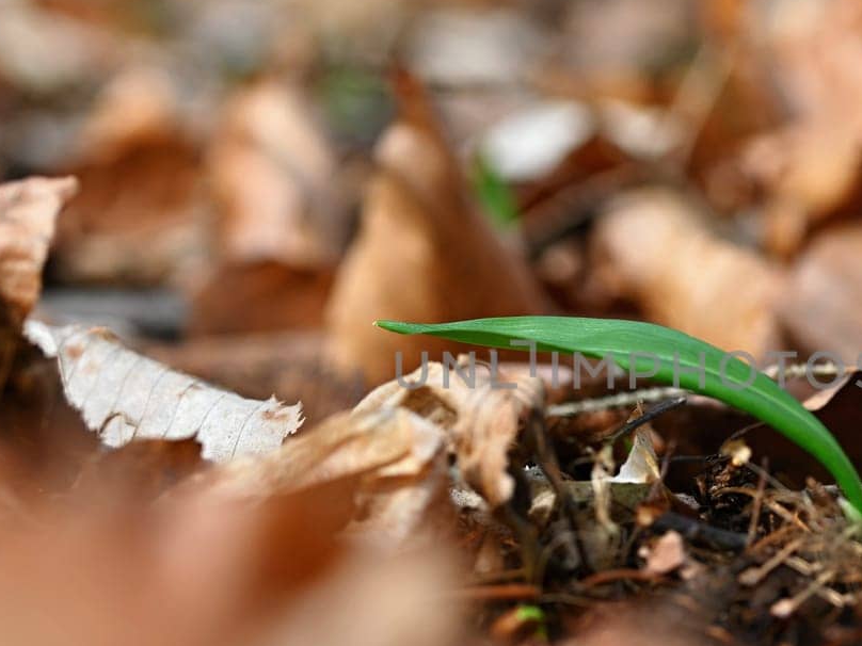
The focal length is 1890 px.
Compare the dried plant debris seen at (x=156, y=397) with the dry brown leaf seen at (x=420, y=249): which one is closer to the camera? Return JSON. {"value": "dried plant debris"}
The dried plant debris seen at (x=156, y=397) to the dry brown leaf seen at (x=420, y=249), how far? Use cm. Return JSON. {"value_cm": 10.7}
